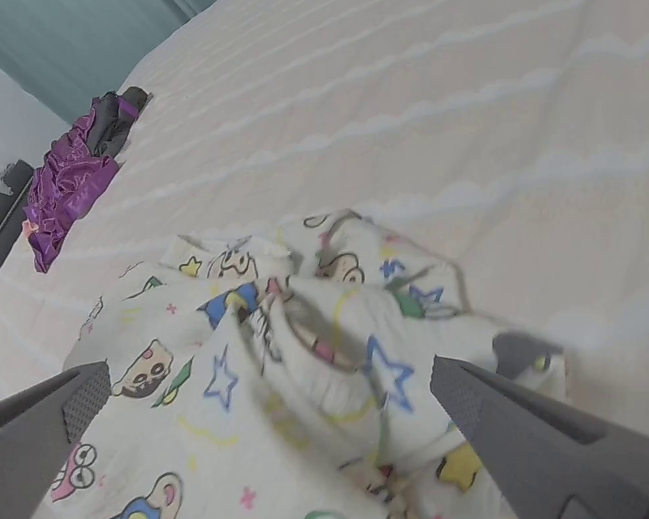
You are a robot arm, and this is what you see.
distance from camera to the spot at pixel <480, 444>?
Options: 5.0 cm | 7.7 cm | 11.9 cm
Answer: 7.7 cm
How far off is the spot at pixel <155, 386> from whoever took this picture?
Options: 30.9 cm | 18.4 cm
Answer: 18.4 cm
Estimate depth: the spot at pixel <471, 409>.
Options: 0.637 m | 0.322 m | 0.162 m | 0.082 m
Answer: 0.082 m
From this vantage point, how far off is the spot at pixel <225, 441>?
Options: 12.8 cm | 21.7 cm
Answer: 12.8 cm
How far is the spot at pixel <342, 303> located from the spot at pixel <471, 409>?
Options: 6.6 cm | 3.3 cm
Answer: 6.6 cm
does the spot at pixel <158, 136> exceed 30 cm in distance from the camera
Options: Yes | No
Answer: Yes
